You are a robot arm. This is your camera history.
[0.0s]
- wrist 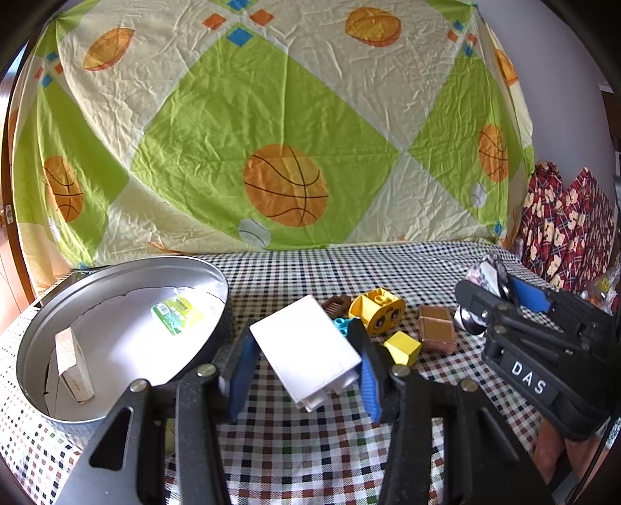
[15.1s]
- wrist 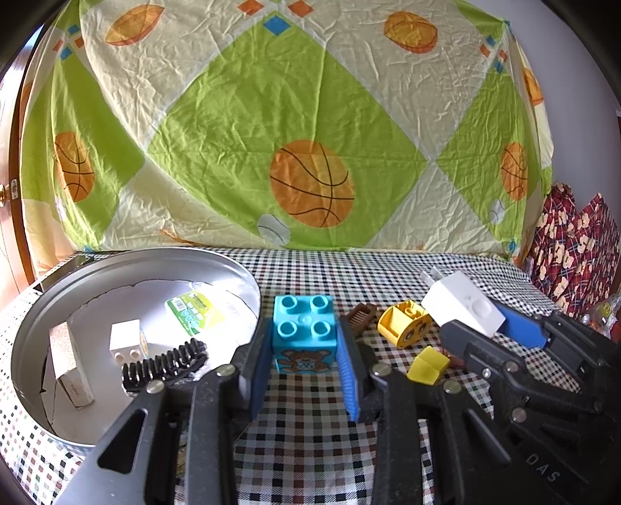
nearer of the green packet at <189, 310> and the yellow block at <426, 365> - the yellow block
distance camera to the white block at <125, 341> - 6.1 inches
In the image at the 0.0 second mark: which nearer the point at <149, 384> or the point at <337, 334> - the point at <149, 384>
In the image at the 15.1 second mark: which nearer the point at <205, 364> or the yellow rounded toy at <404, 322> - the point at <205, 364>
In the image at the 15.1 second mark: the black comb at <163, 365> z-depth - 5.2 inches
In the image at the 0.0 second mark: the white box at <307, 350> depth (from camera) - 3.5 inches
